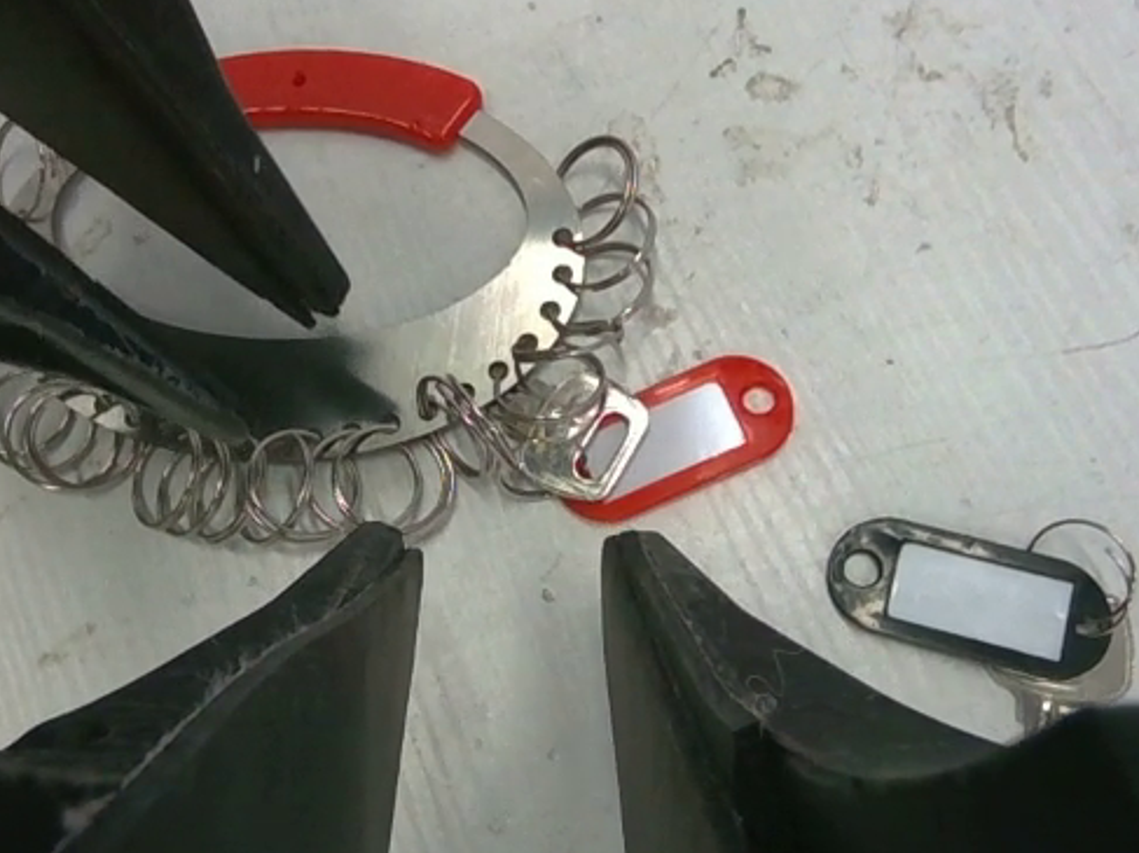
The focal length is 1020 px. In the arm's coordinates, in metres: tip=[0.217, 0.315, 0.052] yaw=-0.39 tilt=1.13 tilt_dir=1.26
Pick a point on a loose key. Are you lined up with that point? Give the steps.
Loose key: at (1065, 676)
Where the gripper would land, going straight down: (547, 586)
Error right in the picture ≈ 0.091 m
Error up in the picture ≈ -0.017 m
Picture right, in the arm's axes = (cos(yaw), sin(yaw)) = (cos(-0.39), sin(-0.39)) = (0.925, -0.380)
Picture up, in the arm's axes = (-sin(yaw), cos(yaw)) = (0.380, 0.925)
Move = error right · picture right + error up · picture up = 0.091 · (0.925, -0.380) + (-0.017) · (0.380, 0.925) = (0.078, -0.050) m
Target = tip + move = (0.217, 0.315) + (0.078, -0.050) = (0.295, 0.265) m
Distance to move = √(0.078² + (-0.050)²) = 0.093 m
Lined up (within 0.02 m)? 0.093 ≥ 0.02, so no
